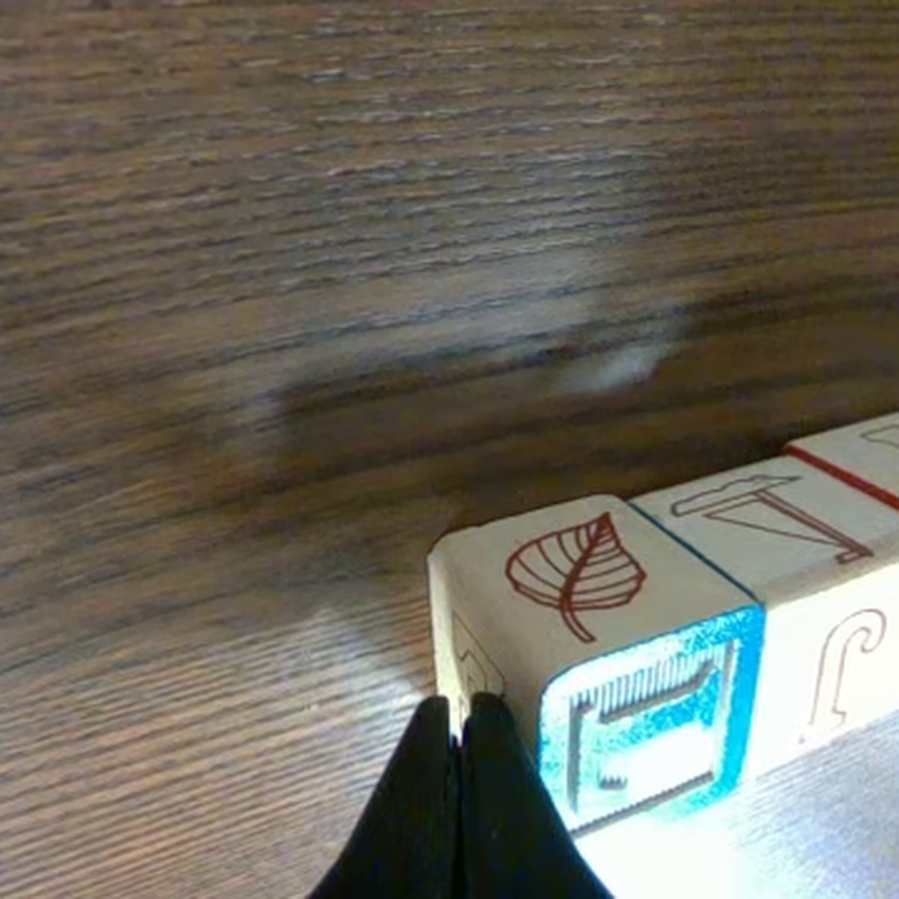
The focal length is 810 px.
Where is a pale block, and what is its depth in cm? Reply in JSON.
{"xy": [593, 625], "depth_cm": 9.0}
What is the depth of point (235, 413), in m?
0.090
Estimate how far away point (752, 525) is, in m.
0.108
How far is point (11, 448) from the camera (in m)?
0.081
